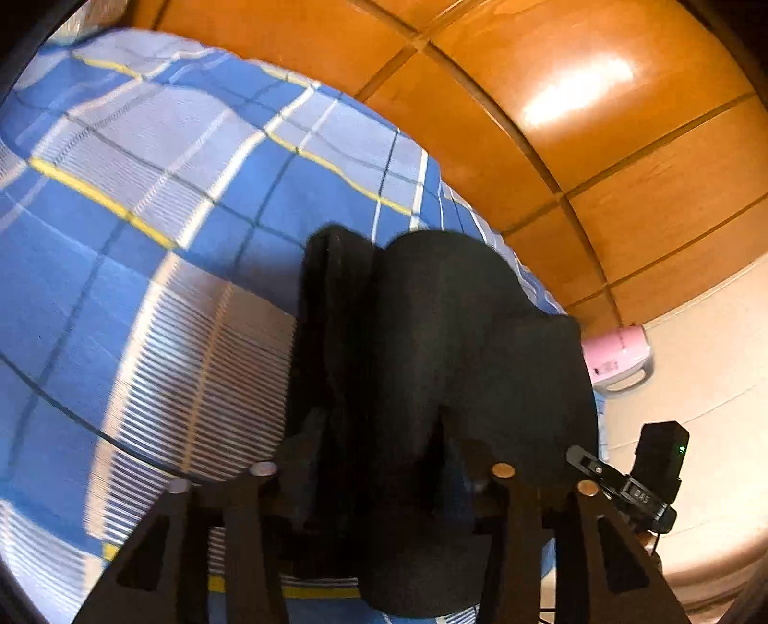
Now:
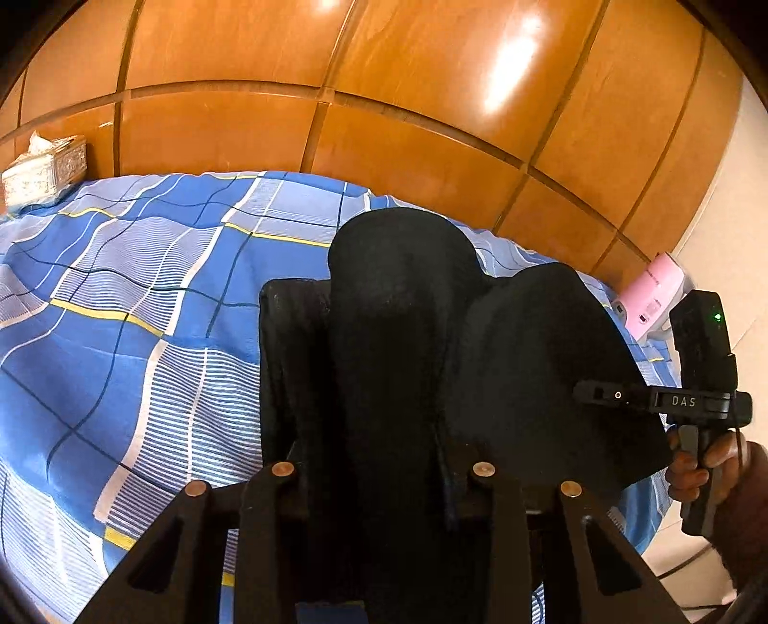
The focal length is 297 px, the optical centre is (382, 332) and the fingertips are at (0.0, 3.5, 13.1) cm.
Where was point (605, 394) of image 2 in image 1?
[589, 465]
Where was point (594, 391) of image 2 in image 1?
[582, 458]
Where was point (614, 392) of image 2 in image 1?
[596, 466]
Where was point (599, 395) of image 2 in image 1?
[584, 463]
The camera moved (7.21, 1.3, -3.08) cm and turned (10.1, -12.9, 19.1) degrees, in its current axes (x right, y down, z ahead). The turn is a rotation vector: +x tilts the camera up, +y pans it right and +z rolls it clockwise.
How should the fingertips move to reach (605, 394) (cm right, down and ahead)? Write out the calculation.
Match in image 1: (589, 465)
Lens distortion: too large to triangulate
Depth by eye ≈ 17.1 cm
Right of the camera ≈ 16.5 cm
Down from the camera ≈ 4.6 cm
Offset = (right, down, depth) - fingertips = (16.5, 4.6, 17.1) - (0.0, 3.5, 13.1) = (16.5, 1.1, 4.0) cm
Between the fingers? no
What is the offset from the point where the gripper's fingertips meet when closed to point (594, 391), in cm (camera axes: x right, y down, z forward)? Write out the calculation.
Match in image 1: (582, 458)
Lens distortion: too large to triangulate
Depth by eye ≈ 17.7 cm
Right of the camera ≈ 15.8 cm
Down from the camera ≈ 4.4 cm
Offset = (right, down, depth) - fingertips = (15.8, 4.4, 17.7) - (0.0, 3.5, 13.1) = (15.8, 0.9, 4.6) cm
Between the fingers? no
